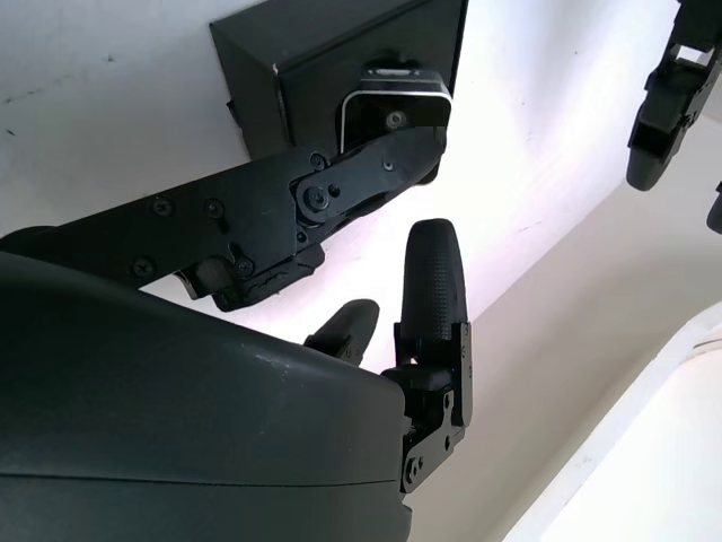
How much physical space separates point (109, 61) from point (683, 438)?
3.493ft

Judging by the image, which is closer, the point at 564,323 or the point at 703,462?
the point at 703,462

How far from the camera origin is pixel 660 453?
0.838 m

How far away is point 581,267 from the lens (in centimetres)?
110.4

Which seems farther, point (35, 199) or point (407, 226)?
point (407, 226)

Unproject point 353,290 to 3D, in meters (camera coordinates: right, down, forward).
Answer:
(-0.012, 0.014, 0.342)

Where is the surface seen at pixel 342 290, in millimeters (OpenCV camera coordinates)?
(-20, 13, 330)

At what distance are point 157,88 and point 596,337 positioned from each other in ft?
3.619

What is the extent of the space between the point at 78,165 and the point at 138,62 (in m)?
0.038

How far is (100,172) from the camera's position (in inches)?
5.83

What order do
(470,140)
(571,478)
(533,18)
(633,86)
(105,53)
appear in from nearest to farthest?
(105,53) < (533,18) < (470,140) < (633,86) < (571,478)

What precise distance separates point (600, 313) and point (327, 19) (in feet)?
3.620

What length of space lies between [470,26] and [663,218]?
1.142m

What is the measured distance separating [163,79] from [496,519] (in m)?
0.977

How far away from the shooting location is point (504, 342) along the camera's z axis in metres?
1.039

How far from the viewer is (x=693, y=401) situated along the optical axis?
34.87 inches

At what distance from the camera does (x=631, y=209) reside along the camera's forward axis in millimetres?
1147

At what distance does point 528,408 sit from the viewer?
3.227 feet

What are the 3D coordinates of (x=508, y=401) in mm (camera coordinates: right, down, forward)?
(311, 289, 992)

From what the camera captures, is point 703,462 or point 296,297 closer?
point 296,297

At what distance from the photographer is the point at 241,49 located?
13.1cm

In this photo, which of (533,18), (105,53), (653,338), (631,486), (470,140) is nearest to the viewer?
(105,53)

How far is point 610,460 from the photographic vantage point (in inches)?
32.73
